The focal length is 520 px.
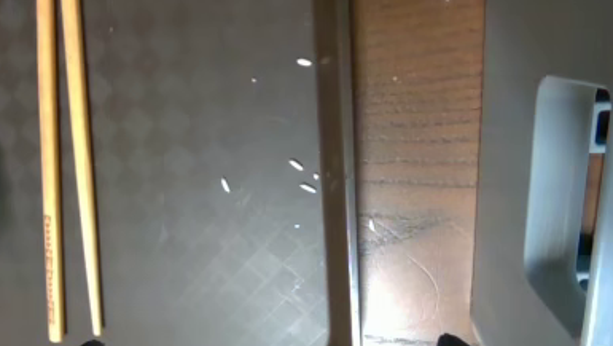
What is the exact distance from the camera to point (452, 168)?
22.6cm

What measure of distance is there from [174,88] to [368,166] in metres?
0.092

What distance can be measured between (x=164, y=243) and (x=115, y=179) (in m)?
0.038

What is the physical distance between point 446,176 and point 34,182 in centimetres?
19.4

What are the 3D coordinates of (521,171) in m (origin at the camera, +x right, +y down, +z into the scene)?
(0.069, 0.000, 0.173)

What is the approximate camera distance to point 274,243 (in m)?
0.238

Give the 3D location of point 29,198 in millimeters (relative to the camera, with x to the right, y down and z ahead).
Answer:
(-138, 13, 246)

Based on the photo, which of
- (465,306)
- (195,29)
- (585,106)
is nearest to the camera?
(585,106)

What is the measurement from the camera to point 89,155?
0.772 feet

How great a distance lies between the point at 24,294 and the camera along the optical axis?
0.856 ft

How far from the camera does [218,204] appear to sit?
9.32 inches

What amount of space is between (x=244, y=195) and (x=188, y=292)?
0.195 feet

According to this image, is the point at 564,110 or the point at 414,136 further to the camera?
the point at 414,136

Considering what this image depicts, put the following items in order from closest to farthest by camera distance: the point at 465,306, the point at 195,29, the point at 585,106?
the point at 585,106
the point at 195,29
the point at 465,306

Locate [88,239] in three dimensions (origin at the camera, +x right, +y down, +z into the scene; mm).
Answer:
(-108, 33, 245)

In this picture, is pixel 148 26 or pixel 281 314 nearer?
pixel 148 26

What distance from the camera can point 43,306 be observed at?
26.2 centimetres

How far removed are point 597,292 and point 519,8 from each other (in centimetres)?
9.3

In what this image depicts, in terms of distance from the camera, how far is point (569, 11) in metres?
0.137

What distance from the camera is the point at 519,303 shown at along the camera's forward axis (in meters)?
0.176

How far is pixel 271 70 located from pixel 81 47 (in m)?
0.085

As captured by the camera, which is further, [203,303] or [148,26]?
[203,303]

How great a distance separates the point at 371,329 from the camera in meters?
0.249
